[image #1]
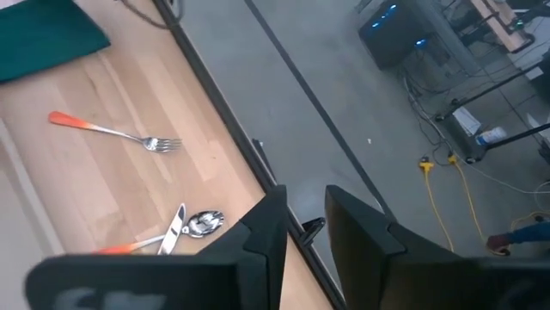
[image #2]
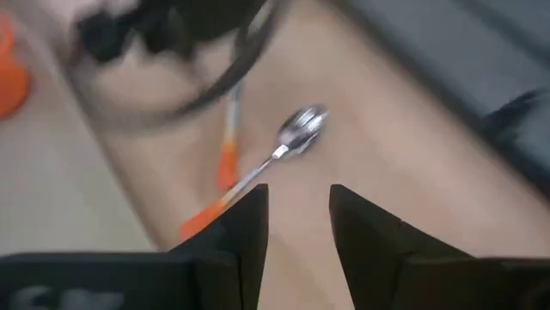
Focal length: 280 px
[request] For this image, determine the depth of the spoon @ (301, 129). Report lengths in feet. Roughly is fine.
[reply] about 1 foot
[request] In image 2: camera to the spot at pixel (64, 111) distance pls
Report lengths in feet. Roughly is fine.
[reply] about 1 foot
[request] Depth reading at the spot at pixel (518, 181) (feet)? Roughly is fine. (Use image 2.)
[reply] about 1 foot
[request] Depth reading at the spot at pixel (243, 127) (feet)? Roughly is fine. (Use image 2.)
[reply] about 1 foot
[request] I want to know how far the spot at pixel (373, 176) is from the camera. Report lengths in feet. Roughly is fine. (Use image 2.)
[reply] about 1 foot
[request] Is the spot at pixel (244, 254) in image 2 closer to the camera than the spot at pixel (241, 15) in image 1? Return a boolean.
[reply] true
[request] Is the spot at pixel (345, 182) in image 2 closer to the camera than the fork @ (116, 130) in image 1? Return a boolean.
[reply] true
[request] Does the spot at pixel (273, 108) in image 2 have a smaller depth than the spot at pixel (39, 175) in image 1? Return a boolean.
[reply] true
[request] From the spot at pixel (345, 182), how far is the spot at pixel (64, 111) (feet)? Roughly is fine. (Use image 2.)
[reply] about 1 foot
